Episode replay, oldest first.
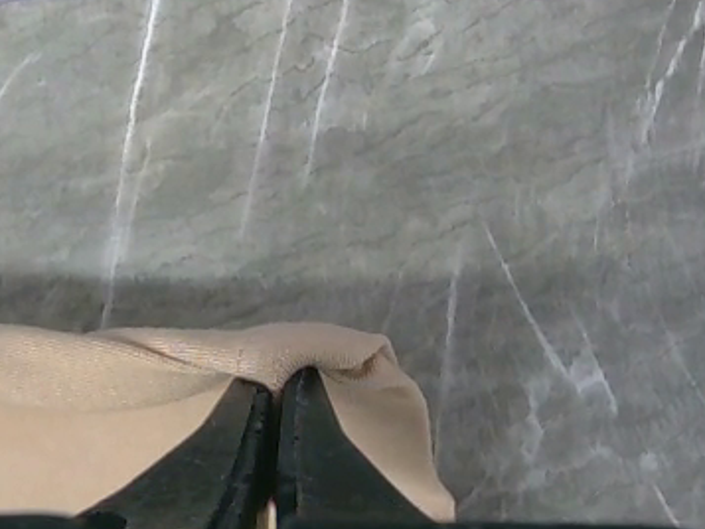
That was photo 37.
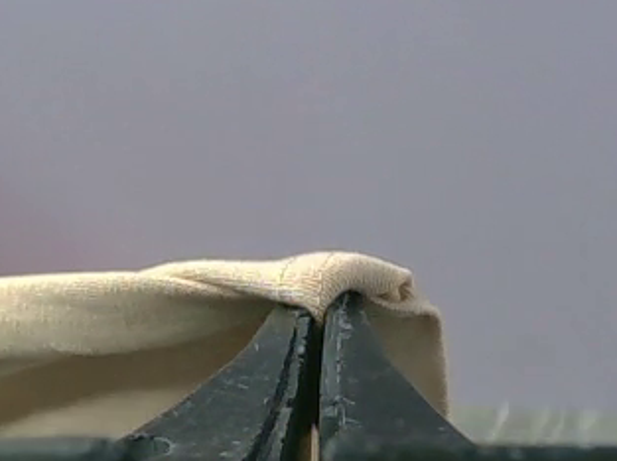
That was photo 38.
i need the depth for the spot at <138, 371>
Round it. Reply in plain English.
Roughly 16 centimetres.
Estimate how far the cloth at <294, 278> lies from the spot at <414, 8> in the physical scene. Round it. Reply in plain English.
That's roughly 52 centimetres.
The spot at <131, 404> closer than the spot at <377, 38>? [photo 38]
Yep.
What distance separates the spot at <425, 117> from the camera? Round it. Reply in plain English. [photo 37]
The spot at <425, 117> sits about 24 centimetres away.
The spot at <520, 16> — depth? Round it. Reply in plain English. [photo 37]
Its depth is about 24 centimetres.
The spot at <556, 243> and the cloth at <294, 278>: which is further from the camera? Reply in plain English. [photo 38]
It would be the spot at <556, 243>.
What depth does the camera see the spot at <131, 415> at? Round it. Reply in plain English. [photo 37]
It's about 23 centimetres away.
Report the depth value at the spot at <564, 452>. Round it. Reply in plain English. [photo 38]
Somewhere near 3 centimetres.
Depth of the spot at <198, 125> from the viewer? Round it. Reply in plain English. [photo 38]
The depth is 75 centimetres.
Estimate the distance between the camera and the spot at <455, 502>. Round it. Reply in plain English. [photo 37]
The camera is 24 centimetres from the spot at <455, 502>.
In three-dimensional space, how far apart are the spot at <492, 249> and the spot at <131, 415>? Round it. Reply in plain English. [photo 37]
Around 12 centimetres.
